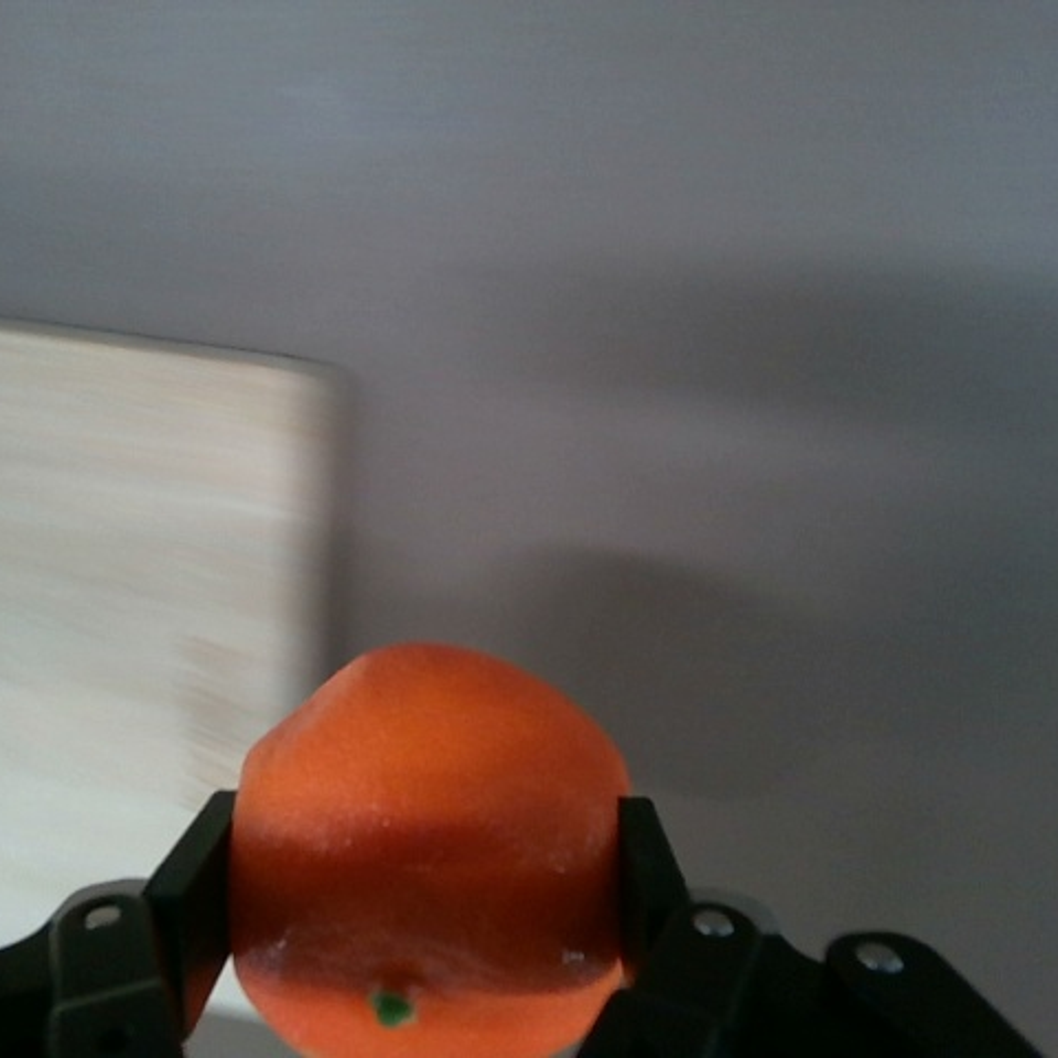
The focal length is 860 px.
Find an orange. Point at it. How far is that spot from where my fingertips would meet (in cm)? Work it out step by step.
Where the fingertips would meet: pixel (431, 861), depth ≈ 16.4 cm
Orange: pixel (422, 865), depth ≈ 12.5 cm
Forward = object depth - fingertip depth = 12.5 - 16.4 = -3.9 cm
Right of the fingertips ≈ 0.1 cm
Down from the fingertips ≈ -1.4 cm
Total distance = sqrt(forward^2 + right^2 + down^2) = sqrt((-3.9)^2 + 0.1^2 + (-1.4)^2) = 4.1 cm
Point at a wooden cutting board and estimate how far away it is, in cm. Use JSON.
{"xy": [49, 538], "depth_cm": 24.9}
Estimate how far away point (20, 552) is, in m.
0.25
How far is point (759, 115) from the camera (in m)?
0.20
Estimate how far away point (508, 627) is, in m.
0.26
